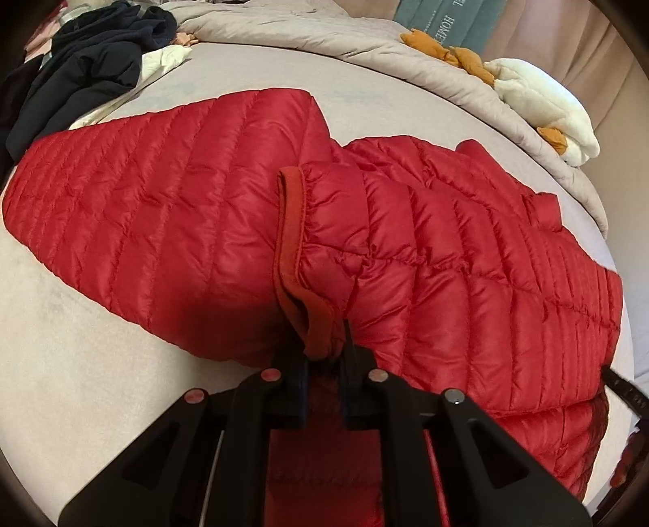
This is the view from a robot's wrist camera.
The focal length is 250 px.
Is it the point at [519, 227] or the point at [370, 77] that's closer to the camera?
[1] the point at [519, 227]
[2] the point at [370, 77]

1

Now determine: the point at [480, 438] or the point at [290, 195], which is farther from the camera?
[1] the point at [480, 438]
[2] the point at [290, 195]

2

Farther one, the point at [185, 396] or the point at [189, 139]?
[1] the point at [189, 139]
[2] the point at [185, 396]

1

